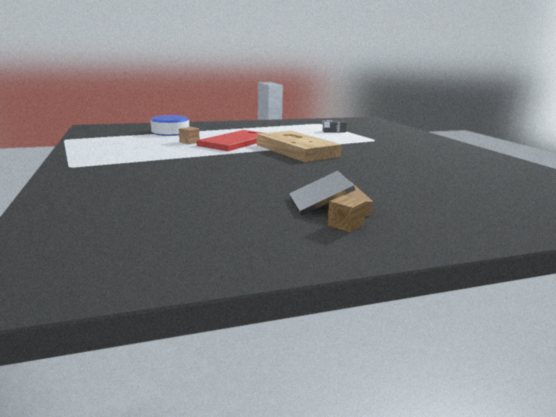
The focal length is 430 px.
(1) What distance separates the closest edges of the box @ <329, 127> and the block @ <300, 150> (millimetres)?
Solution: 143 mm
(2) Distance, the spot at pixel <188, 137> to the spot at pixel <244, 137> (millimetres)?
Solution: 116 mm
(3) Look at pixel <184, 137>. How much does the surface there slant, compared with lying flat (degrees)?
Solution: 90 degrees
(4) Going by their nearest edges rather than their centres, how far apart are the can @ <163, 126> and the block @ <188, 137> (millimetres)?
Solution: 62 mm
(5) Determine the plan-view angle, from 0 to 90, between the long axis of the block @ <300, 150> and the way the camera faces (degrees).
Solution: 35 degrees
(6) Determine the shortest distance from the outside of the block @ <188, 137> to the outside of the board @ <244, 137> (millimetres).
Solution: 18 mm
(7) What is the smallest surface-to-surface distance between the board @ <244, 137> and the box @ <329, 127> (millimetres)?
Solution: 155 mm
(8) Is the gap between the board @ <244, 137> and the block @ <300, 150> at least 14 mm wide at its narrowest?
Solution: no
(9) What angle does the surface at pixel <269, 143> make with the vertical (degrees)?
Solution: 1 degree
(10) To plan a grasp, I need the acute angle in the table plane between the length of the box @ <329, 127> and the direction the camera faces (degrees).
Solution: 84 degrees
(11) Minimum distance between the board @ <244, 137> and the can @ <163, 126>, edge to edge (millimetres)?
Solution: 103 mm
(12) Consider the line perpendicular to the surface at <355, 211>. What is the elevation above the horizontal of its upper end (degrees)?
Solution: 1 degree
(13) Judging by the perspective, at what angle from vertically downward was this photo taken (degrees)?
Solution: 70 degrees
